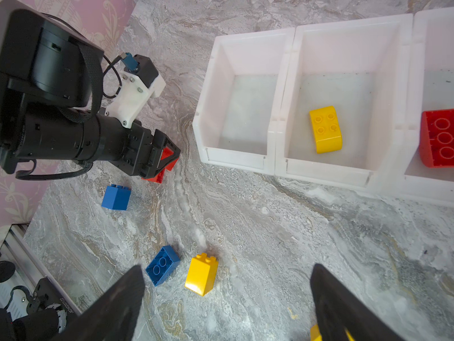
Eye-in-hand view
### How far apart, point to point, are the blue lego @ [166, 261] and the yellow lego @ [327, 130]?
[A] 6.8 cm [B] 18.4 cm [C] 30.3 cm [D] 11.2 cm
C

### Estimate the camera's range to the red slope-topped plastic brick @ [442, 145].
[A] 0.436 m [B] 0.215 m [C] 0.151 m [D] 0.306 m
B

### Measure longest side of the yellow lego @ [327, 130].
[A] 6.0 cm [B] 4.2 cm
A

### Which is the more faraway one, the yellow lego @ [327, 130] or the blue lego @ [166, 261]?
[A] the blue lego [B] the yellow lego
A

